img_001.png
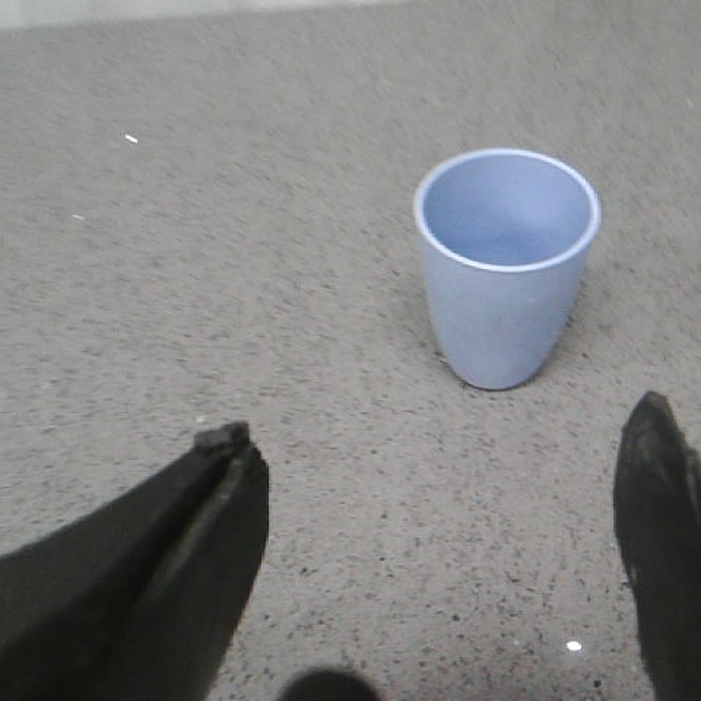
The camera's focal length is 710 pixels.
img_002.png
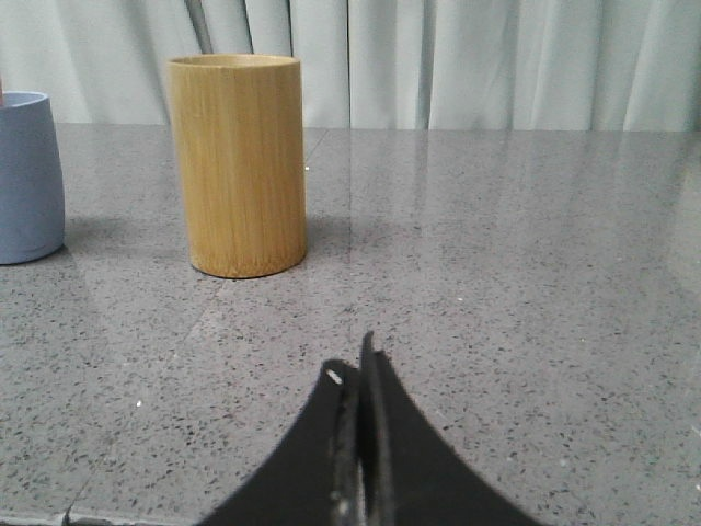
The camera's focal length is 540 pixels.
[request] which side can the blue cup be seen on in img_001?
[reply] right
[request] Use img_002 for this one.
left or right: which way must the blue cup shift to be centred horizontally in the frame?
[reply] right
